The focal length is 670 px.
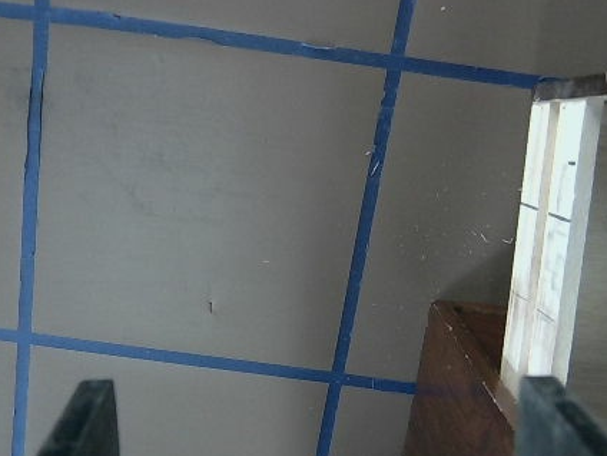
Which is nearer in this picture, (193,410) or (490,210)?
(490,210)

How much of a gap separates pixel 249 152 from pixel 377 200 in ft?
0.32

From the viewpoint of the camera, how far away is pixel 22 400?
0.51 meters

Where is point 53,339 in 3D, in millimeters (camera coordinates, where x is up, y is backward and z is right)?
(-83, -494, -187)

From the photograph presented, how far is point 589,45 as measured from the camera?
45.6cm

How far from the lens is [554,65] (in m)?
0.46

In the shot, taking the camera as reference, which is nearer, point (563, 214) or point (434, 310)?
point (563, 214)

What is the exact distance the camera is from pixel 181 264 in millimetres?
483

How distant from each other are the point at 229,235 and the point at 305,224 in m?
0.06

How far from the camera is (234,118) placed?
458 mm

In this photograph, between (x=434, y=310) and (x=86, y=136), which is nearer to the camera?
(x=86, y=136)

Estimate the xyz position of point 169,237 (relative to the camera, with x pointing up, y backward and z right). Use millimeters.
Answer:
(-7, -478, -96)

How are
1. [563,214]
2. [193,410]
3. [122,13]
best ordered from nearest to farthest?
[563,214] → [122,13] → [193,410]

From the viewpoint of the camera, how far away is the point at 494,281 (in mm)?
496

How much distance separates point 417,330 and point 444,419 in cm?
8.0

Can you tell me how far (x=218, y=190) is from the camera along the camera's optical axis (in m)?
0.47

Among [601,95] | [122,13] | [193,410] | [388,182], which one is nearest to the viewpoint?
[601,95]

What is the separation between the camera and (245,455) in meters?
0.53

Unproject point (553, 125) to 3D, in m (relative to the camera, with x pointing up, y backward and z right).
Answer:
(0.051, -0.338, 0.124)

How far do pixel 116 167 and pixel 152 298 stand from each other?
3.95 inches

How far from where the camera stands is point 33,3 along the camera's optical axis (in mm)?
433

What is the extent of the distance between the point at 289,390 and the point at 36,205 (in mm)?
232

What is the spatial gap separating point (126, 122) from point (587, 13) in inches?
12.48
